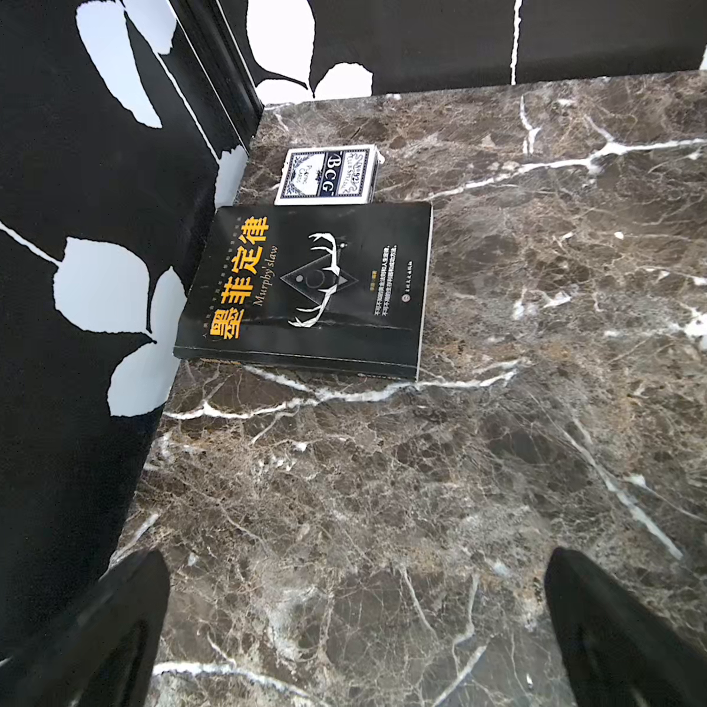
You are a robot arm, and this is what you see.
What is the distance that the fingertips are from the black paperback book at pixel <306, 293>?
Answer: I estimate 255 mm.
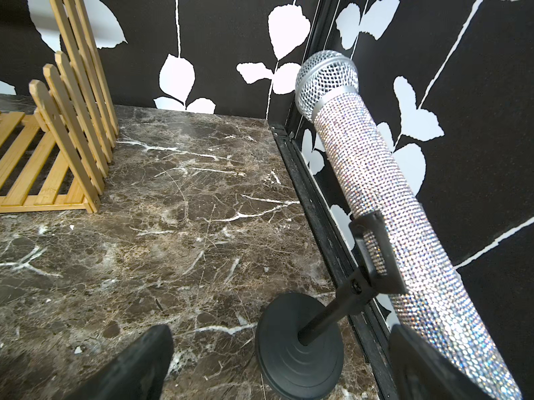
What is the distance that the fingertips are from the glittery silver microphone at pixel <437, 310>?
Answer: I estimate 87 mm.
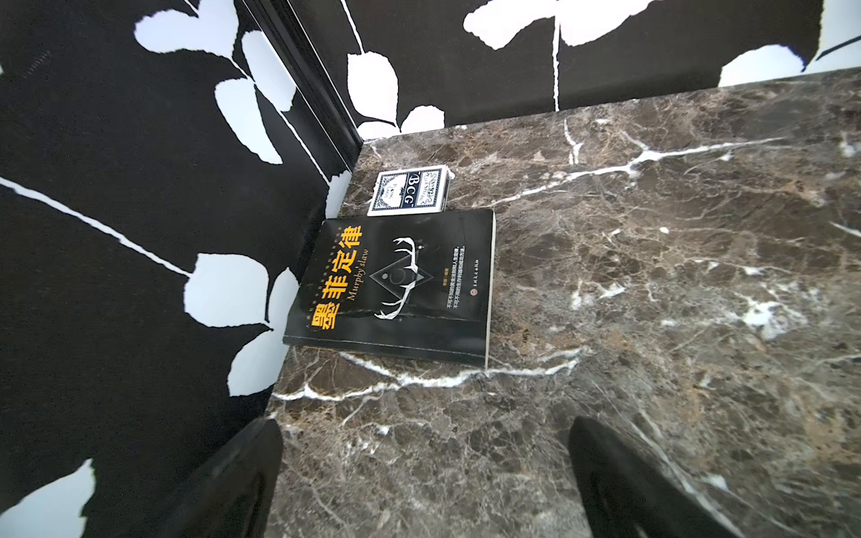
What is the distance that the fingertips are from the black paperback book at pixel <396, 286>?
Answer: I estimate 207 mm.
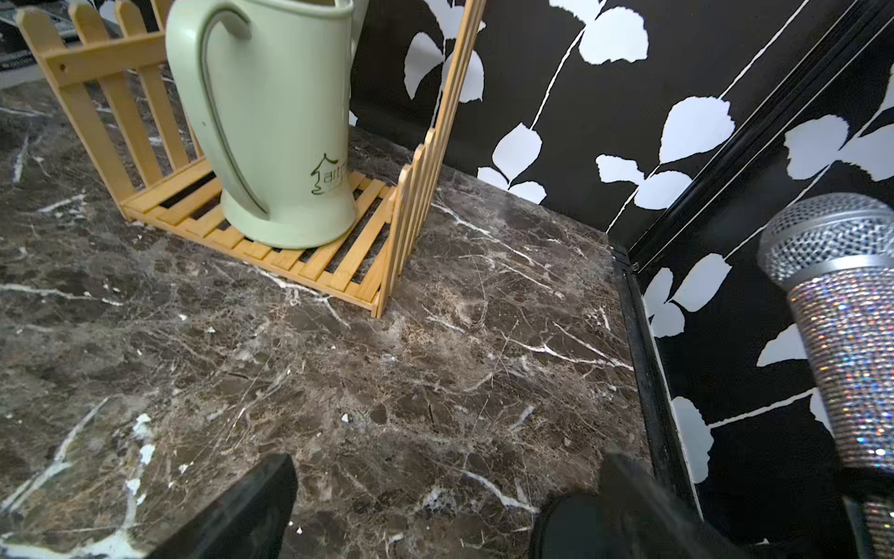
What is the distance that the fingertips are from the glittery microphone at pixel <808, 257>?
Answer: I estimate 205 mm.
